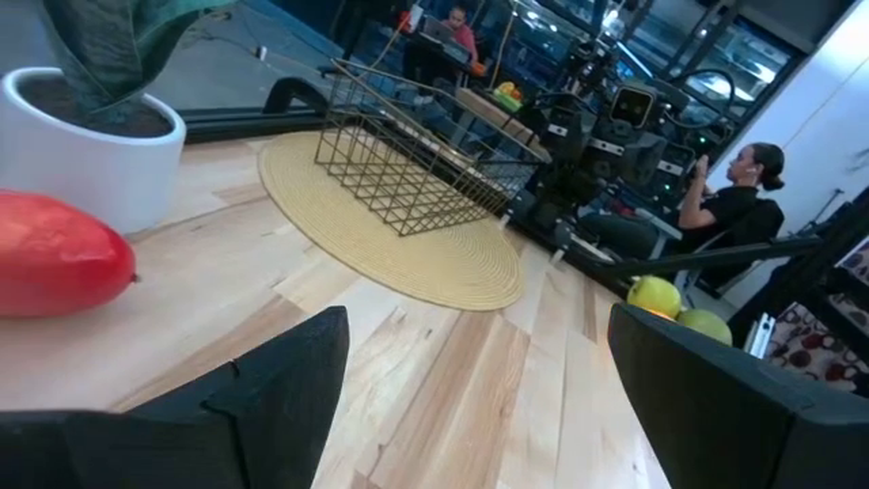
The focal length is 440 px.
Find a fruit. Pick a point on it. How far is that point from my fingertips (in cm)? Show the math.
Where the fingertips would meet: pixel (479, 326), depth ≈ 11.0 cm
Fruit: pixel (68, 260), depth ≈ 21.4 cm
Forward = object depth − fingertip depth = 21.4 − 11.0 = 10.4 cm
Right of the fingertips ≈ -19.2 cm
Down from the fingertips ≈ -1.4 cm
Straight-line distance = √(forward² + right² + down²) = √(10.4² + (-19.2)² + (-1.4)²) = 21.9 cm
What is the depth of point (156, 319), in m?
0.266
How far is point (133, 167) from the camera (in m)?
0.281
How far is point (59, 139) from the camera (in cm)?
25.1
